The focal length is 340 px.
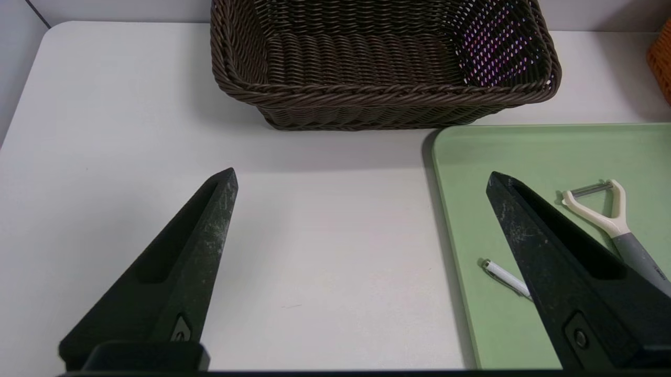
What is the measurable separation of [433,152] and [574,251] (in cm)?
27.2

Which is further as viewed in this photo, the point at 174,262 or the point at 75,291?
the point at 75,291

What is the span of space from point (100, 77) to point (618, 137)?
0.594 meters

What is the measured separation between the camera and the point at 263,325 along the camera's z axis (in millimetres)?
280

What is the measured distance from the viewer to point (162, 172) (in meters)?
0.328

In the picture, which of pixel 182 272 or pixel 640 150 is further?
pixel 640 150

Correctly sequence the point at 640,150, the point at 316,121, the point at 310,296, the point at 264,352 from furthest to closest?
the point at 640,150
the point at 316,121
the point at 310,296
the point at 264,352

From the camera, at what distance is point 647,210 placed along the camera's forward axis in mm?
354

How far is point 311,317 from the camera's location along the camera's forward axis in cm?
28.5

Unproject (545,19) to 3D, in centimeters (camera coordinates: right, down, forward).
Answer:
(28.1, -23.0, 44.7)

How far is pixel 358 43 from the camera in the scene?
0.402m

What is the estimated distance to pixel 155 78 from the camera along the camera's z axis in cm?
37.4

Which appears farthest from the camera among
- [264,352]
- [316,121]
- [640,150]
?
[640,150]

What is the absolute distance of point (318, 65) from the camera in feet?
1.251

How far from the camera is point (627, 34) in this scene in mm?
474

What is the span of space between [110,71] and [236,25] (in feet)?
0.592

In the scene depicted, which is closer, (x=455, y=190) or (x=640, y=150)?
(x=455, y=190)

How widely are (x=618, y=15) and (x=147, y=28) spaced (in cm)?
61.0

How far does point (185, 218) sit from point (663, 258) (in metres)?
0.442

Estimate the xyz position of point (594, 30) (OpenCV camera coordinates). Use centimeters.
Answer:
(36.5, -22.6, 46.9)

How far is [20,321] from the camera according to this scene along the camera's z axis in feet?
0.873

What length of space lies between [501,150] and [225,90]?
291 millimetres

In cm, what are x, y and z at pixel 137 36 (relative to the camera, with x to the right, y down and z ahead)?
(-23.5, -18.4, 39.7)
